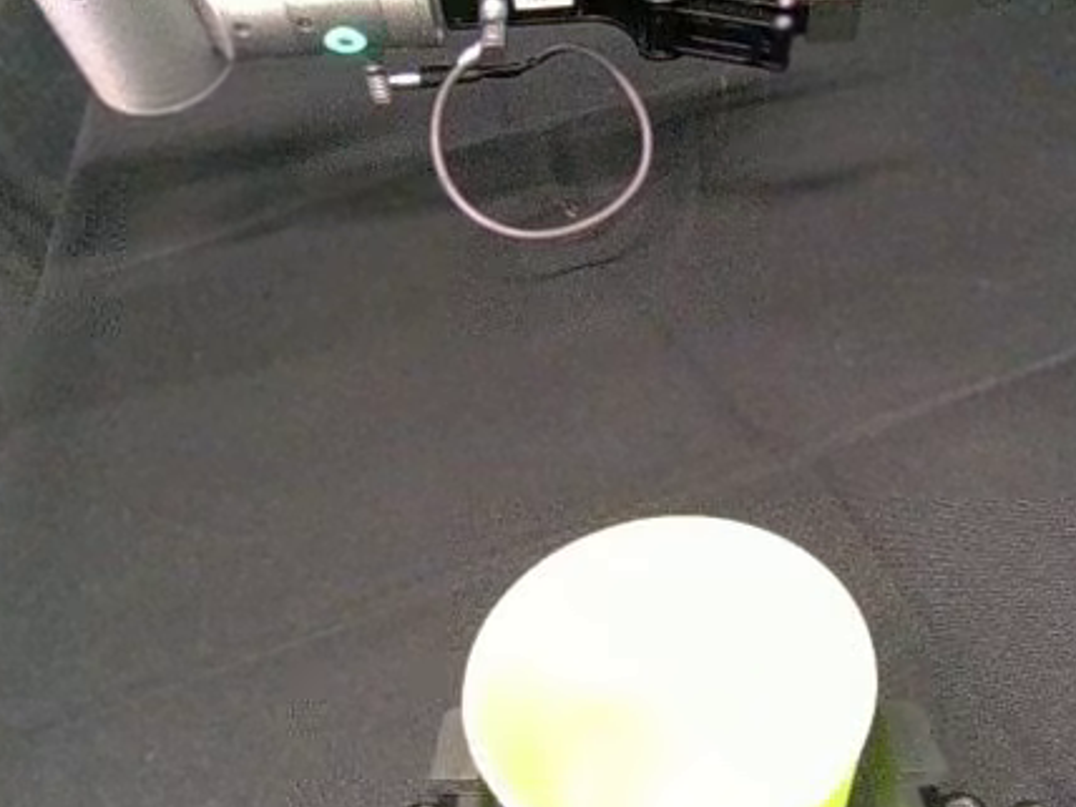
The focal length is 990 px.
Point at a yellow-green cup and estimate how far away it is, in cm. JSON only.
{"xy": [672, 682], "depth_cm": 18.6}
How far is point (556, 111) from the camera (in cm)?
51.0
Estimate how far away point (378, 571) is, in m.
0.29
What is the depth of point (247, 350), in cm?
39.2
